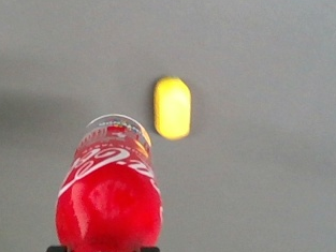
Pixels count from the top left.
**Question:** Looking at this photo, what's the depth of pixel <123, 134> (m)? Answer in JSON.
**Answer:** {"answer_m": 0.225}

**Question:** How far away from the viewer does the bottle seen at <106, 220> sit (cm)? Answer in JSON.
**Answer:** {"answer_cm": 15.3}

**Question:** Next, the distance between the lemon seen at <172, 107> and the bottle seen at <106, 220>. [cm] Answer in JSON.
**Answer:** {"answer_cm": 37.7}

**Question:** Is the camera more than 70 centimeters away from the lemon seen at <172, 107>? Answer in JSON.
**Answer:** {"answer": false}

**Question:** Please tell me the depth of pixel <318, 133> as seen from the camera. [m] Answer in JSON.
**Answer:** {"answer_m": 0.622}

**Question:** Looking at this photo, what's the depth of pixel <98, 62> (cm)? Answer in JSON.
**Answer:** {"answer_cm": 53.5}

